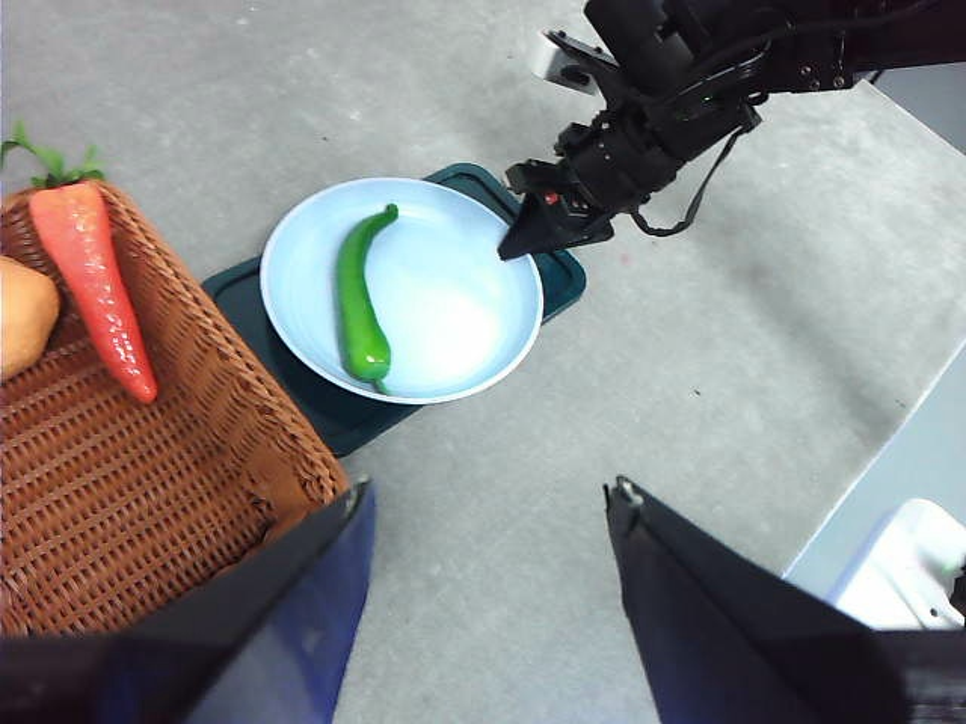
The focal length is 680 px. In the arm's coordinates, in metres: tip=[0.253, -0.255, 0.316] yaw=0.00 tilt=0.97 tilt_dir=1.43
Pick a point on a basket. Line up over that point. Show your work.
Basket: pixel (123, 484)
Where the gripper would land: (392, 715)
Offset right in the image: about -0.165 m
Offset up in the image: about 0.115 m
Image right, in the arm's axes = (cos(yaw), sin(yaw)) = (cos(0.00), sin(0.00)) = (1.000, 0.000)
Image up, in the arm's axes = (-sin(yaw), cos(yaw)) = (0.000, 1.000)
Move = offset right * image right + offset up * image up = -0.165 * (1.000, 0.000) + 0.115 * (0.000, 1.000) = (-0.165, 0.115) m
Goal = tip + move = (0.253, -0.255) + (-0.165, 0.115) = (0.088, -0.140) m
Distance to move = sqrt((-0.165)^2 + 0.115^2) = 0.201 m
Lined up to begin with (within 0.02 m)? 0.201 >= 0.02, so no
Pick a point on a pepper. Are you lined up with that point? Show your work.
Pepper: pixel (356, 294)
Where the gripper would land: (392, 715)
Offset right in the image: about -0.048 m
Offset up in the image: about 0.265 m
Image right, in the arm's axes = (cos(yaw), sin(yaw)) = (cos(0.00), sin(0.00)) = (1.000, 0.000)
Image up, in the arm's axes = (-sin(yaw), cos(yaw)) = (0.000, 1.000)
Move = offset right * image right + offset up * image up = -0.048 * (1.000, 0.000) + 0.265 * (0.000, 1.000) = (-0.048, 0.265) m
Goal = tip + move = (0.253, -0.255) + (-0.048, 0.265) = (0.205, 0.010) m
Distance to move = sqrt((-0.048)^2 + 0.265^2) = 0.269 m
Lined up (within 0.02 m)? 0.269 >= 0.02, so no
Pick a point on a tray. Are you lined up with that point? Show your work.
Tray: pixel (326, 415)
Where the gripper would land: (392, 715)
Offset right in the image: about -0.058 m
Offset up in the image: about 0.176 m
Image right, in the arm's axes = (cos(yaw), sin(yaw)) = (cos(0.00), sin(0.00)) = (1.000, 0.000)
Image up, in the arm's axes = (-sin(yaw), cos(yaw)) = (0.000, 1.000)
Move = offset right * image right + offset up * image up = -0.058 * (1.000, 0.000) + 0.176 * (0.000, 1.000) = (-0.058, 0.176) m
Goal = tip + move = (0.253, -0.255) + (-0.058, 0.176) = (0.195, -0.079) m
Distance to move = sqrt((-0.058)^2 + 0.176^2) = 0.185 m
Lined up (within 0.02 m)? 0.185 >= 0.02, so no
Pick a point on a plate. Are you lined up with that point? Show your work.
Plate: pixel (453, 285)
Where the gripper would land: (392, 715)
Offset right in the image: about 0.024 m
Offset up in the image: about 0.300 m
Image right, in the arm's axes = (cos(yaw), sin(yaw)) = (cos(0.00), sin(0.00)) = (1.000, 0.000)
Image up, in the arm's axes = (-sin(yaw), cos(yaw)) = (0.000, 1.000)
Move = offset right * image right + offset up * image up = 0.024 * (1.000, 0.000) + 0.300 * (0.000, 1.000) = (0.024, 0.300) m
Goal = tip + move = (0.253, -0.255) + (0.024, 0.300) = (0.277, 0.045) m
Distance to move = sqrt(0.024^2 + 0.300^2) = 0.301 m
Lined up (within 0.02 m)? 0.301 >= 0.02, so no
